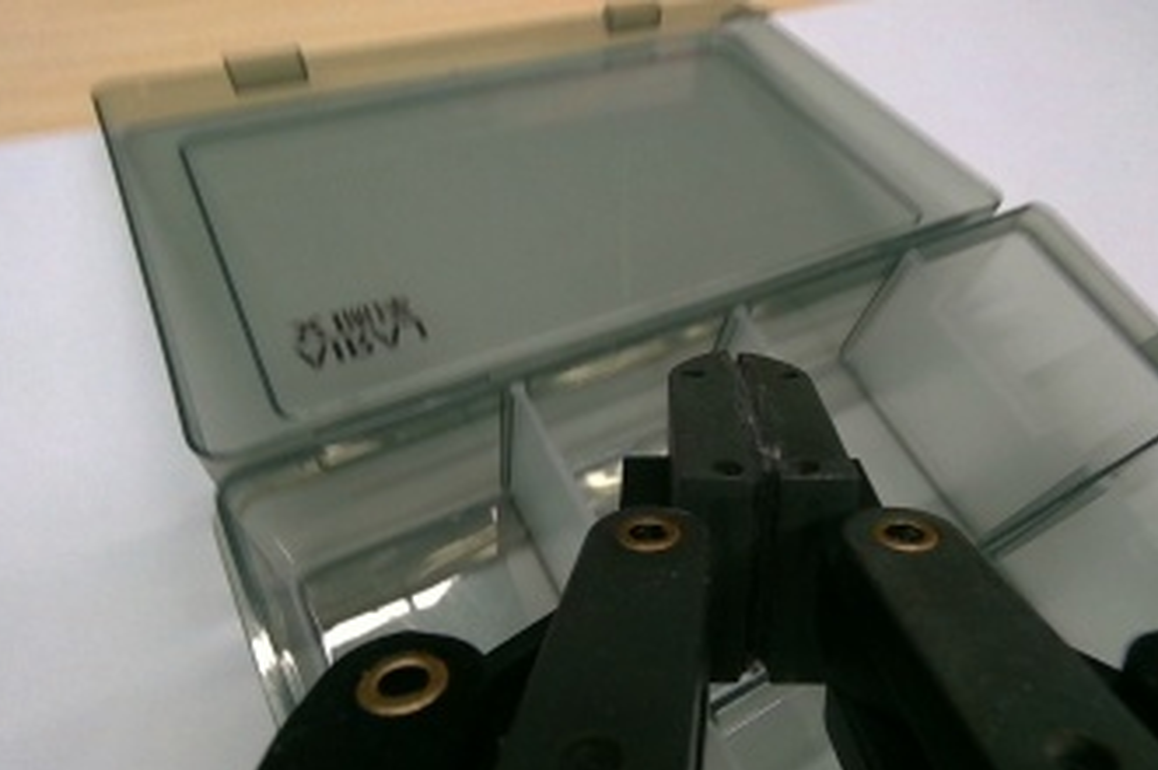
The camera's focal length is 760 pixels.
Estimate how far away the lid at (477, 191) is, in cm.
21.1
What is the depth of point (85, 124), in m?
0.21
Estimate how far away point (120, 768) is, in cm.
12.7
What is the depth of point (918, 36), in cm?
30.4
